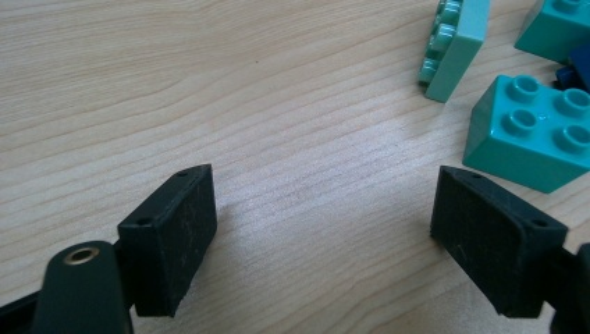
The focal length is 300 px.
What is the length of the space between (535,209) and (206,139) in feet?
0.347

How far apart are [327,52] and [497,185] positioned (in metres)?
0.100

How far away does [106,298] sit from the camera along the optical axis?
0.044 m

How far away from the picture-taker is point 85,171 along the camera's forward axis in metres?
0.113

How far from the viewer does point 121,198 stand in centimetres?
10.8

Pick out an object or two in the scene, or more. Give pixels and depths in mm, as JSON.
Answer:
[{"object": "teal brick", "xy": [535, 131], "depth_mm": 100}]

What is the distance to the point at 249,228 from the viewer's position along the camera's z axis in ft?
0.340

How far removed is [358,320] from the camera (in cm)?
9.0

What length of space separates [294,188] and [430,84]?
72 millimetres

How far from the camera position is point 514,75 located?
5.48 inches

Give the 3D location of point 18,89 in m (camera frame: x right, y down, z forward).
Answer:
(-0.122, -0.034, 0.133)

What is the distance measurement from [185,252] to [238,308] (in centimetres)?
3.4

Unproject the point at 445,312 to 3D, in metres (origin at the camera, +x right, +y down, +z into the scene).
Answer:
(0.046, 0.044, 0.091)

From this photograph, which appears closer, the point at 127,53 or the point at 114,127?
the point at 114,127

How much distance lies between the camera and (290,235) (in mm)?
103

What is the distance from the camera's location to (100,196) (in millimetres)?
109

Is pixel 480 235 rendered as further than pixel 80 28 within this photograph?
No
